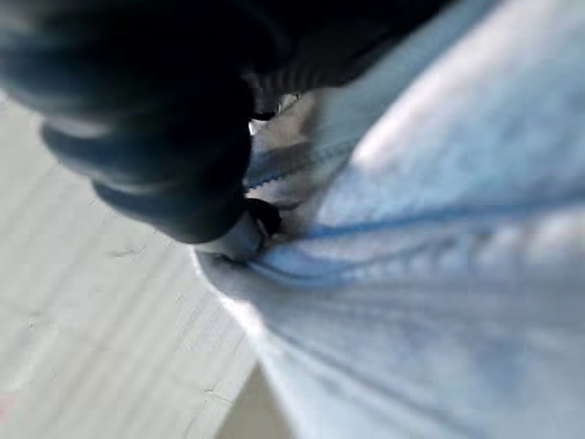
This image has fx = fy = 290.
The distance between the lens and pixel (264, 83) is 0.078 m.
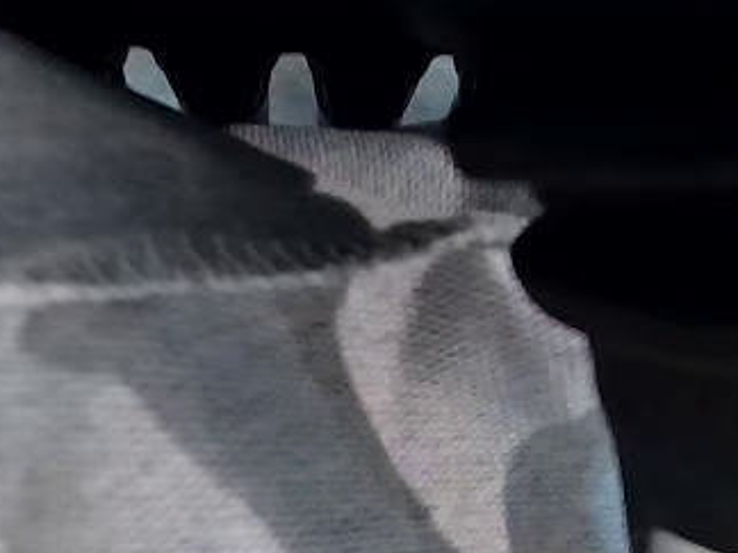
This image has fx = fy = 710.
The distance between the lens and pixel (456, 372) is 0.095 m.
